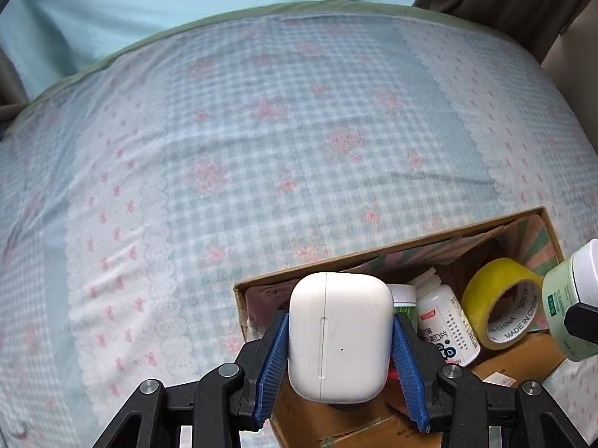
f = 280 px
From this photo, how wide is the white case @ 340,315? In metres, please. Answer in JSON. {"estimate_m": 0.039}
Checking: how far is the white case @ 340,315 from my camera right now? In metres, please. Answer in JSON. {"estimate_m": 0.100}
